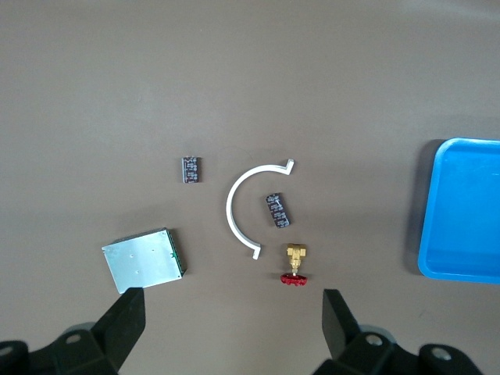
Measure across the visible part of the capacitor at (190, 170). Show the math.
Actual size ≈ 4.9 cm
Edges: (189, 156), (191, 183)
Size in the image = √((191 − 189)² + (183 − 156)²) = 27 px
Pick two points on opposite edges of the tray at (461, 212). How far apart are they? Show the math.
Actual size ≈ 26.4 cm
Edges: (458, 138), (458, 280)
Size in the image = 280 − 138 = 142 px
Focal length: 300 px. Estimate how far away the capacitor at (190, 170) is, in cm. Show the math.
Distance = focal length × actual size / size in the image = 300 × 4.9 / 27 = 54.4 cm
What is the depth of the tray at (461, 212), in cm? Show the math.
Distance = focal length × actual size / size in the image = 300 × 26.4 / 142 = 55.8 cm
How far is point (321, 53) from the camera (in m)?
0.538
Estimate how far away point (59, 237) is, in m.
0.605
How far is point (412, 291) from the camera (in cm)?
60.2
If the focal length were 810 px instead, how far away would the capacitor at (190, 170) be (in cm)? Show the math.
Distance = focal length × actual size / size in the image = 810 × 4.9 / 27 = 147.0 cm
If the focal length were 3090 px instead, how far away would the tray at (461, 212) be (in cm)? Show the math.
Distance = focal length × actual size / size in the image = 3090 × 26.4 / 142 = 574.5 cm
